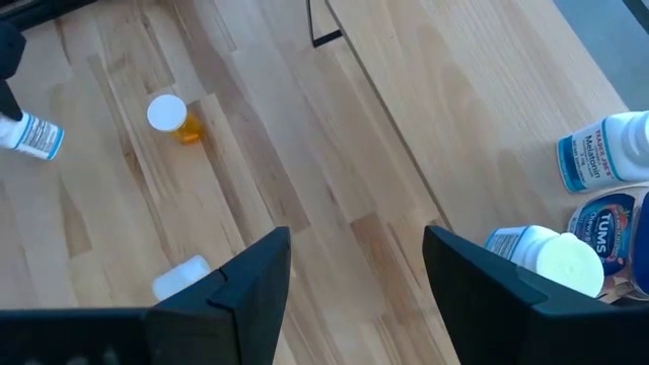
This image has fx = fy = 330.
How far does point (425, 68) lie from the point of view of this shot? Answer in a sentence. That's 0.306m.
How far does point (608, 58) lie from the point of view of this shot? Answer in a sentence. That's 1.359m.
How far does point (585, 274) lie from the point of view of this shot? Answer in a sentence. That's 0.187m.
